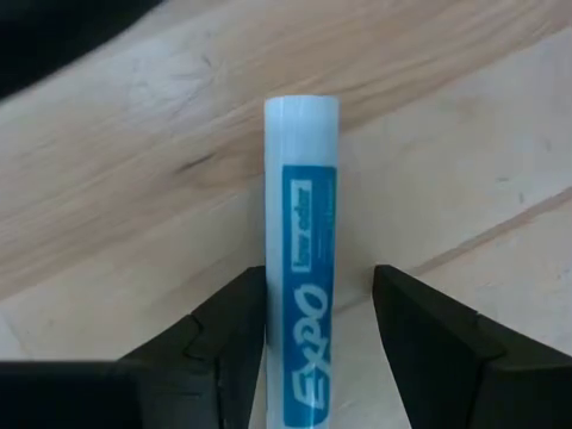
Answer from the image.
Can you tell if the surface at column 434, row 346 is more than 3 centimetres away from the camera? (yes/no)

yes

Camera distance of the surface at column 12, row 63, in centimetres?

around 8.5 centimetres

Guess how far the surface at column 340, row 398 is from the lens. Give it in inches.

around 3.9 inches

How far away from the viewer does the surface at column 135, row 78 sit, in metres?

around 0.088 metres

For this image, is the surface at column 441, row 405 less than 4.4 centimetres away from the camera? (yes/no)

no

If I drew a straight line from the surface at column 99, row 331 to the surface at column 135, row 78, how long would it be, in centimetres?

around 6.1 centimetres

